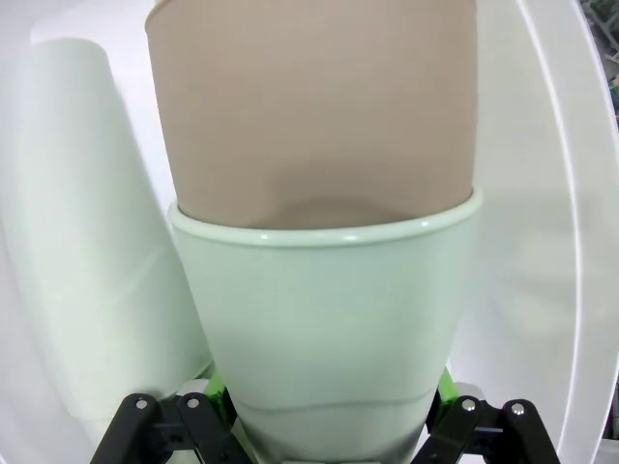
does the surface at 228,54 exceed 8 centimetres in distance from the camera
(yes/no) no
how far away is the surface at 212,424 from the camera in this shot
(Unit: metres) Close to 0.085 metres.
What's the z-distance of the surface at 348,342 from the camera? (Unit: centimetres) It's 6.3 centimetres away.
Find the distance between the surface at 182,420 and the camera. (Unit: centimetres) 8.9 centimetres, roughly.
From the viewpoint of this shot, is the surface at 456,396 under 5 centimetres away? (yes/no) no
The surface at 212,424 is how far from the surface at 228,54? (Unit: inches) It's about 3.5 inches.
